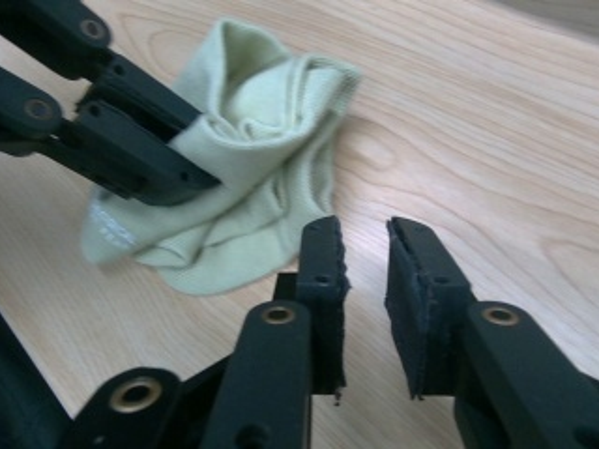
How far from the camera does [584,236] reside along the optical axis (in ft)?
0.371

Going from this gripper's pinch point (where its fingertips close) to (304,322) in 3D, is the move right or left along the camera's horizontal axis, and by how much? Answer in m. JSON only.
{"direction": "left", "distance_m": 0.016}

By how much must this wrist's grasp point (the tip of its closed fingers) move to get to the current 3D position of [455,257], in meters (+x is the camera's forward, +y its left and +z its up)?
(0.010, -0.031, -0.004)

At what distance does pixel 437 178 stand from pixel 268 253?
62 mm

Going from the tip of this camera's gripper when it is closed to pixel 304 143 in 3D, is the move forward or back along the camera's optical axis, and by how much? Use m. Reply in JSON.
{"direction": "forward", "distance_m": 0.020}

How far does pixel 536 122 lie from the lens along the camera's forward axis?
0.131 meters

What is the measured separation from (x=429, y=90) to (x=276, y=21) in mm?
82

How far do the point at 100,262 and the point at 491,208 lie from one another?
13.8 cm

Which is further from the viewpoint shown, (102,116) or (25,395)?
(25,395)

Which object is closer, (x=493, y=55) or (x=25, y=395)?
(x=493, y=55)

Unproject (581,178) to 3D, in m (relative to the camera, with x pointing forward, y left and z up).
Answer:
(0.120, -0.088, 0.014)

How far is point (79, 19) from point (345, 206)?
0.091m

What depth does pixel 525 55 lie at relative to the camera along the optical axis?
0.143m

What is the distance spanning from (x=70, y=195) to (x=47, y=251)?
2.5 centimetres

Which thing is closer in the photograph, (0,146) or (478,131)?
(0,146)

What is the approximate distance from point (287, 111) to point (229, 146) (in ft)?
0.079

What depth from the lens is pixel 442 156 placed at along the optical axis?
0.136 meters

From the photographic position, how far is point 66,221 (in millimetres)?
170

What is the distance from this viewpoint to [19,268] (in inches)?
6.56

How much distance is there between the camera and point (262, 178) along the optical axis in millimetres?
132

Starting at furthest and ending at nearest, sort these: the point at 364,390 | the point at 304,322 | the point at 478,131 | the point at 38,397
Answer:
the point at 38,397
the point at 478,131
the point at 364,390
the point at 304,322

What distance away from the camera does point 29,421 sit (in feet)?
0.679

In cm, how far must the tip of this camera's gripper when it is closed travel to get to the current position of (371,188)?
3.4

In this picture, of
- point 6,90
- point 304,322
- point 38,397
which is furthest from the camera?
point 38,397

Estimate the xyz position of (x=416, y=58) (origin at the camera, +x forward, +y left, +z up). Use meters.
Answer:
(0.156, -0.046, 0.065)

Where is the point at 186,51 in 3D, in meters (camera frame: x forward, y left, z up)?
(0.193, 0.052, 0.081)

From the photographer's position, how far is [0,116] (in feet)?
0.299
